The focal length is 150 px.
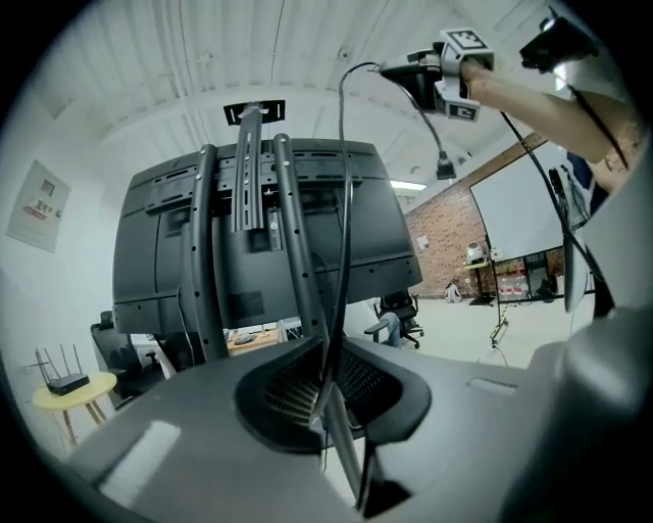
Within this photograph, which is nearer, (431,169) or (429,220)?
(431,169)

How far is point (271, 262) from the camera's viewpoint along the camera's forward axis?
37.9cm

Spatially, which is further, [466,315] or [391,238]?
[466,315]

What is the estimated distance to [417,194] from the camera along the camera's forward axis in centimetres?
348.5

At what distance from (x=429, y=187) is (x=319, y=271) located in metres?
4.093

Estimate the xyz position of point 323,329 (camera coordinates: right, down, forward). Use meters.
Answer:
(-0.004, 0.129, 0.281)

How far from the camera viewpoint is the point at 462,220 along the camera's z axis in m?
2.530

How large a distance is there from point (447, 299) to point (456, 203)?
80.89 inches

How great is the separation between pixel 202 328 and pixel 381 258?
19.56 inches

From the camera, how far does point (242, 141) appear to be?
367mm

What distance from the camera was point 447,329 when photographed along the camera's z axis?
172.5 cm

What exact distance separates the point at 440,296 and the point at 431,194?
2428mm

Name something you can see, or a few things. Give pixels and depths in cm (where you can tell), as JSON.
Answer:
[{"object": "cable", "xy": [345, 204]}, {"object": "screen stand", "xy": [251, 173], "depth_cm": 35.3}]

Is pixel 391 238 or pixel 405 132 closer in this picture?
pixel 391 238

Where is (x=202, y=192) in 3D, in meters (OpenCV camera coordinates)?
(-0.283, -0.160, 0.280)

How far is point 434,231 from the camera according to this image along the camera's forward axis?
319.4 cm

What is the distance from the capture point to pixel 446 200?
2805 millimetres

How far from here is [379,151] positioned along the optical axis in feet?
6.972
